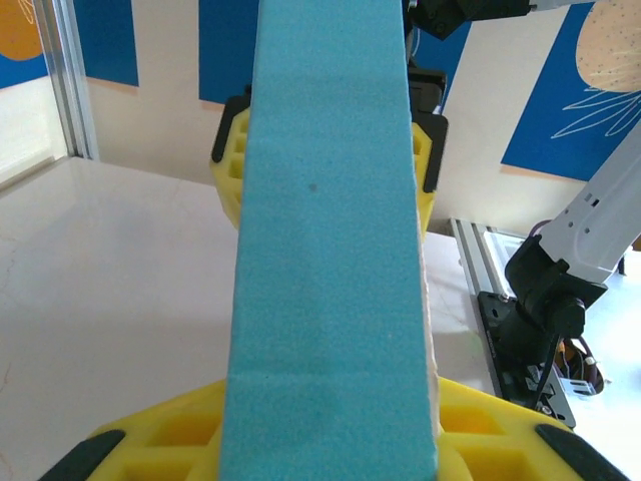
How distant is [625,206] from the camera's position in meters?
0.351

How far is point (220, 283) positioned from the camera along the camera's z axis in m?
0.508

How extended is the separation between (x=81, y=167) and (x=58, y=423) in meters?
0.494

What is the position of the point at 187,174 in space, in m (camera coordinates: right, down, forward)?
(-0.266, -0.130, 0.783)

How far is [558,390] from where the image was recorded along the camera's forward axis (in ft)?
1.458

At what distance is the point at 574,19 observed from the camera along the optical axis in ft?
1.818

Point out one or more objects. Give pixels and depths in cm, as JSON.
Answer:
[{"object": "box", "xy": [331, 252], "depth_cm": 6.1}]

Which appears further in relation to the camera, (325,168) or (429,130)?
(429,130)

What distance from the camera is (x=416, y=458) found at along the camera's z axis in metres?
0.050

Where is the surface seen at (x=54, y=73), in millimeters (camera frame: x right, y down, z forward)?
(-463, -289, 677)

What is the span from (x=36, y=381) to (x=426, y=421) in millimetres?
431

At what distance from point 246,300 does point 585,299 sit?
443mm

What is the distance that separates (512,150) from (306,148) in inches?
27.52

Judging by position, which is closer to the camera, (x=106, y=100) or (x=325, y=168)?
(x=325, y=168)

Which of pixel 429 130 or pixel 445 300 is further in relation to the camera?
pixel 445 300

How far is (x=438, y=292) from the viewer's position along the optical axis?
1.846 feet

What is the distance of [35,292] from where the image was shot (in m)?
0.447

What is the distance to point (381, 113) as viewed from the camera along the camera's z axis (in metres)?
0.071
